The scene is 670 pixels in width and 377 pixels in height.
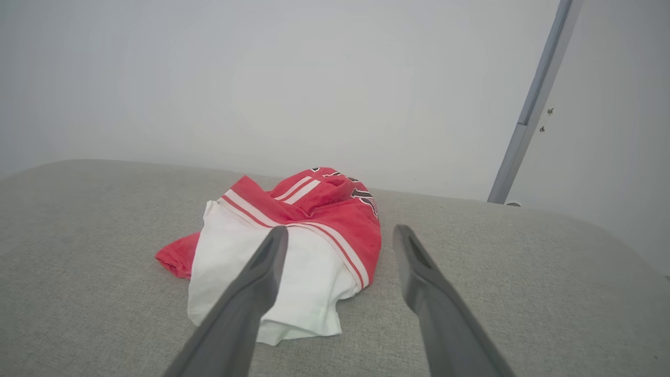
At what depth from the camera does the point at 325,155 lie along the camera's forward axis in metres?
0.61

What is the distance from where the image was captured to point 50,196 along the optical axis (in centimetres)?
38.3

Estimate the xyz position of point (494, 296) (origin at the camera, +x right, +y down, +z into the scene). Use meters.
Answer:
(0.151, 0.101, 0.237)

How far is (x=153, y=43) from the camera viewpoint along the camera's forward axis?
549 millimetres

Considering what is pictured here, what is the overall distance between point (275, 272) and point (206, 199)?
32.9 centimetres

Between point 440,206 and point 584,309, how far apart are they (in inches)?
7.31

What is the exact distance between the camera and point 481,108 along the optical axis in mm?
514

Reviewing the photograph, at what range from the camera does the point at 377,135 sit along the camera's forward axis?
22.37 inches

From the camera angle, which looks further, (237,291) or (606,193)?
(606,193)

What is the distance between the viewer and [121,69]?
0.59 m

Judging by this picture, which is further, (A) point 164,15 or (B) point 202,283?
(A) point 164,15

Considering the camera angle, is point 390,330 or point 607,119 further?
point 607,119

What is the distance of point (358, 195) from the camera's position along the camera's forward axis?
302 millimetres

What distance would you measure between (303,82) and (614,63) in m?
0.61

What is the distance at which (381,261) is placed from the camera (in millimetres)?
269

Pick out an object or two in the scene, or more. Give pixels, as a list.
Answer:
- garment [293, 241]

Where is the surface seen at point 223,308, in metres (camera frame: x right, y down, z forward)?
(-0.028, 0.031, 0.065)

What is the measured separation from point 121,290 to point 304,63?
0.48m
